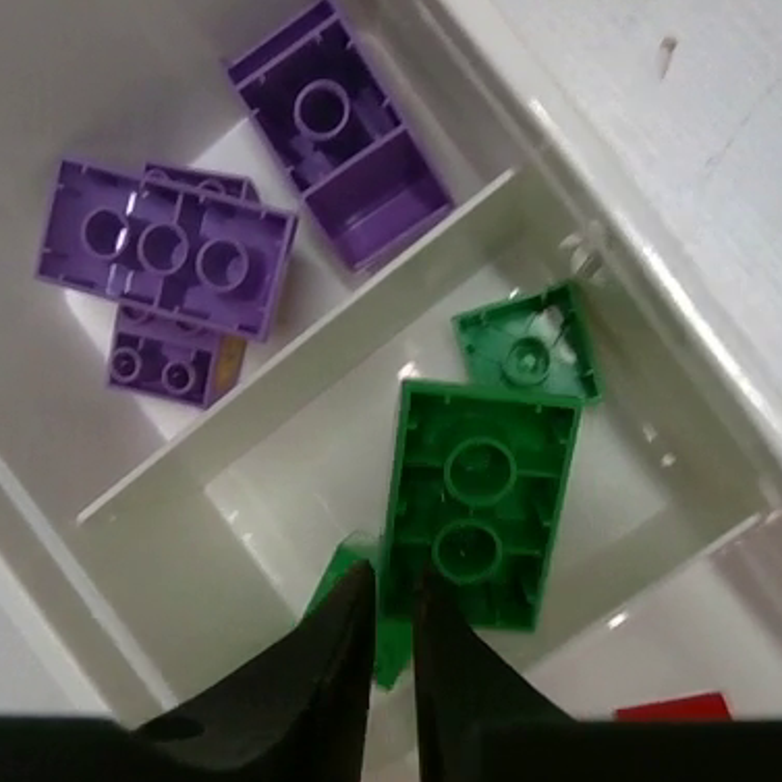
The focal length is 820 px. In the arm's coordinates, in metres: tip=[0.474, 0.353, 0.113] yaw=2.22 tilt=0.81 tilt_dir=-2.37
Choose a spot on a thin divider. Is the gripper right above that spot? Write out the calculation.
Thin divider: at (415, 274)
Spot straight below the gripper: (448, 519)
Gap right in the picture ≈ -0.003 m
Gap up in the picture ≈ 0.062 m
Picture right, in the arm's axes = (cos(yaw), sin(yaw)) = (cos(2.22), sin(2.22)) = (-0.605, 0.797)
Picture up, in the arm's axes = (-sin(yaw), cos(yaw)) = (-0.797, -0.605)
Move = gap right · picture right + gap up · picture up = -0.003 · (-0.605, 0.797) + 0.062 · (-0.797, -0.605) = (-0.048, -0.040) m
Target = tip + move = (0.474, 0.353) + (-0.048, -0.040) = (0.426, 0.313) m
Length of the move = √((-0.048)² + (-0.040)²) = 0.062 m
Lined up (within 0.02 m)? 0.062 ≥ 0.02, so no
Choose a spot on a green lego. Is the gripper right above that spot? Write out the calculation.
Green lego: at (521, 343)
Spot straight below the gripper: (448, 519)
Gap right in the picture ≈ 0.021 m
Gap up in the picture ≈ 0.049 m
Picture right, in the arm's axes = (cos(yaw), sin(yaw)) = (cos(2.22), sin(2.22)) = (-0.605, 0.797)
Picture up, in the arm's axes = (-sin(yaw), cos(yaw)) = (-0.797, -0.605)
Move = gap right · picture right + gap up · picture up = 0.021 · (-0.605, 0.797) + 0.049 · (-0.797, -0.605) = (-0.052, -0.013) m
Target = tip + move = (0.474, 0.353) + (-0.052, -0.013) = (0.422, 0.340) m
Length of the move = √((-0.052)² + (-0.013)²) = 0.054 m
Lined up (within 0.02 m)? 0.054 ≥ 0.02, so no
